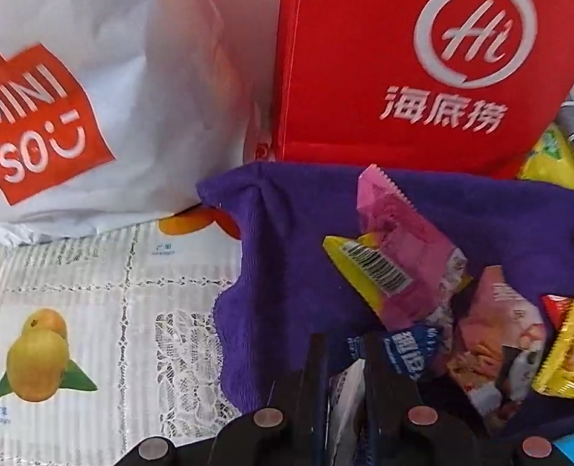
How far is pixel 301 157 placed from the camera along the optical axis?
0.265 m

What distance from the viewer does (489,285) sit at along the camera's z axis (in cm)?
19.2

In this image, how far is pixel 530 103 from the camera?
225mm

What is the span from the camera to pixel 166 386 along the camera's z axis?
0.197m

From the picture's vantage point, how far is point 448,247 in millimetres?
201

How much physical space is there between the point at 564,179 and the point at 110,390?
41.7 cm

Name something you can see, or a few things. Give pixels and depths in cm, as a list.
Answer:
- purple towel (288, 242): 25.4 cm

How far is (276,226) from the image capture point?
9.88 inches

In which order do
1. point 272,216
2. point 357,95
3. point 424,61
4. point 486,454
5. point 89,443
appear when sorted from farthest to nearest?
point 272,216
point 357,95
point 424,61
point 89,443
point 486,454

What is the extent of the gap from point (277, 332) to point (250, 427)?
0.461 ft

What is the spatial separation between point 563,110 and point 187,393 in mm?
425

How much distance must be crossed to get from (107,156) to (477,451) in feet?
0.698

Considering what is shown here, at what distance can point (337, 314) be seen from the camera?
230 mm

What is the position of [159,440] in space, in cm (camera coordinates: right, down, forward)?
(-2.9, 4.3, 6.7)

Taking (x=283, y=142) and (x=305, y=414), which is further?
(x=283, y=142)

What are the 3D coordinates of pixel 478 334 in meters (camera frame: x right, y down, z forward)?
(0.102, 0.055, 0.176)

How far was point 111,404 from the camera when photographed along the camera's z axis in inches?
7.37

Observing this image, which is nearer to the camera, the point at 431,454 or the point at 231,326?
the point at 431,454
